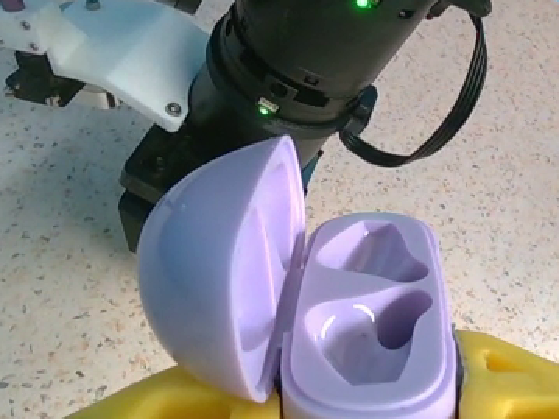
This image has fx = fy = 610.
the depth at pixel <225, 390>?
I'd estimate 0.069 metres.
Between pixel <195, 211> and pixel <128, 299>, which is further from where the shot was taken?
Farther: pixel <128, 299>
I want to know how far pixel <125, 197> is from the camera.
Roughly 0.260 metres.
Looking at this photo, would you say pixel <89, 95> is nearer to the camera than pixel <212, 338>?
no
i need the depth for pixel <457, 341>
Roughly 0.080 metres from the viewpoint.
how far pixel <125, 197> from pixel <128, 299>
0.067 metres
